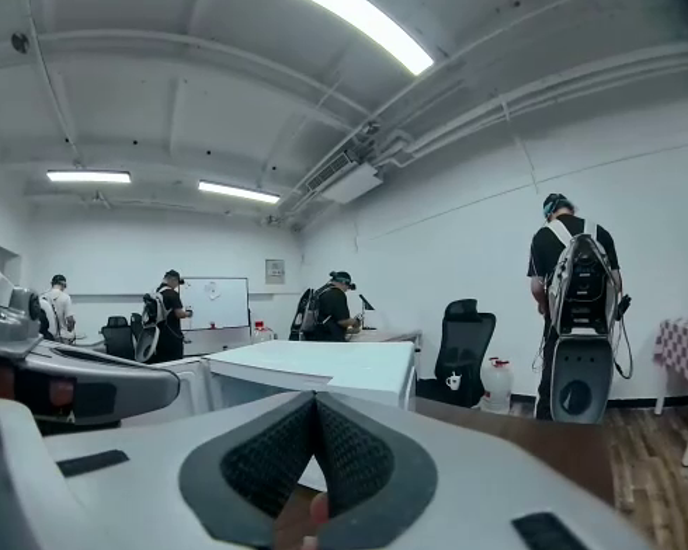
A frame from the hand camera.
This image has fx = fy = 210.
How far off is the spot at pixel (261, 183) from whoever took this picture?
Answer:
Approximately 323.1 centimeters
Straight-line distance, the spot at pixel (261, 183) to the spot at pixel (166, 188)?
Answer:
Approximately 172.7 centimeters
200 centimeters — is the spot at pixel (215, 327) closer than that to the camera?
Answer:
No
